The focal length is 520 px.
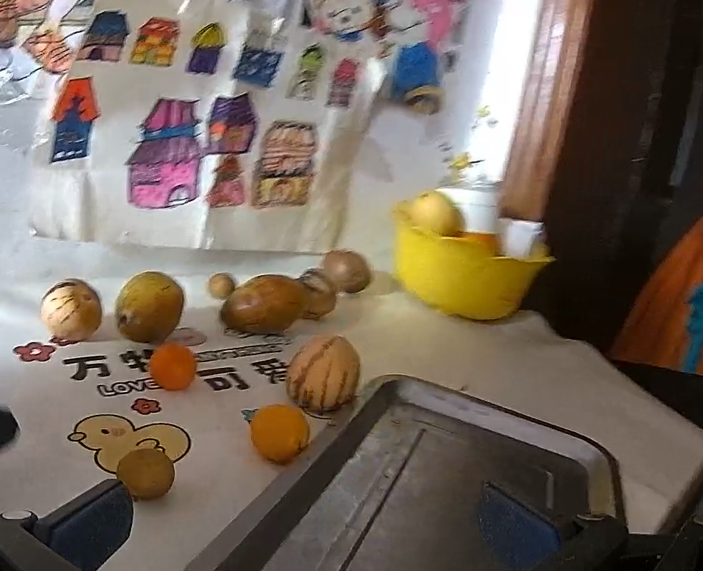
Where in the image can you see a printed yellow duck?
(126,438)

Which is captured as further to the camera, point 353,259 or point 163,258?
point 353,259

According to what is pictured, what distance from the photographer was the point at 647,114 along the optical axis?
2.568 feet

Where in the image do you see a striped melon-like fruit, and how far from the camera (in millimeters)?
[324, 372], 352 millimeters

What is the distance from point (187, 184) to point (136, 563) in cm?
39.6

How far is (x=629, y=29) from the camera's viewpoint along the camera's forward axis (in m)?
0.698

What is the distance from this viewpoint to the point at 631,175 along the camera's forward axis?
2.672 ft

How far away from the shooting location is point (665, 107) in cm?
78.8

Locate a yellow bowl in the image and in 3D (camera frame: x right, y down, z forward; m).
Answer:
(463, 285), at (0.127, -0.002, 0.601)

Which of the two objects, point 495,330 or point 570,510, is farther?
point 495,330

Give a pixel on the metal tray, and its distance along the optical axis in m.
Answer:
(440, 507), 0.292 m

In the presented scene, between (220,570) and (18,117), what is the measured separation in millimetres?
413

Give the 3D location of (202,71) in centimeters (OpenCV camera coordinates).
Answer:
(-14.0, -21.3, 47.9)

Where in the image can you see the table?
(568, 363)

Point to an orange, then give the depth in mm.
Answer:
(279, 433), 295 mm

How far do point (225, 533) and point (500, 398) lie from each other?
313 millimetres

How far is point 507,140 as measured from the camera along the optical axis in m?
0.726

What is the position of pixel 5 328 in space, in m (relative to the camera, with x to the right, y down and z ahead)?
(-0.271, 0.026, 0.356)

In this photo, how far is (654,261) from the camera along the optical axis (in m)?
0.889

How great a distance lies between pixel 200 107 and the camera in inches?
19.51

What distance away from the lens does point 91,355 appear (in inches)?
14.04

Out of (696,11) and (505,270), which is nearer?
(505,270)

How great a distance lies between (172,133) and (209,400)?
280 millimetres
